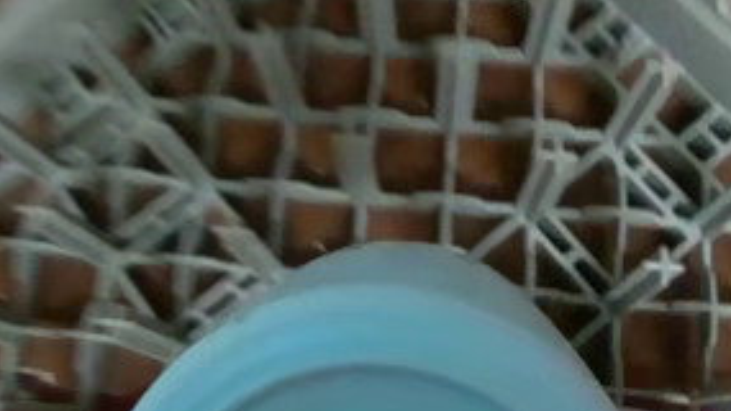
**Question:** Would you say point <168, 309> sits under 230 millimetres away from the camera? (Y/N)
**Answer:** N

**Question:** So is point <314, 104> further from the camera than 260 millimetres, would you say? (Y/N)
**Answer:** Y

**Question:** Calculate the distance from point <321, 134> to point <168, 309>. Tell me briefly.
**Answer:** About 105 millimetres.

**Question:** What distance separates point <3, 57> from point <188, 317>? Answer in a sentence.
**Answer:** They're about 144 millimetres apart.

**Question:** Is point <3, 57> at less than 200 millimetres from the camera? (Y/N)
**Answer:** N

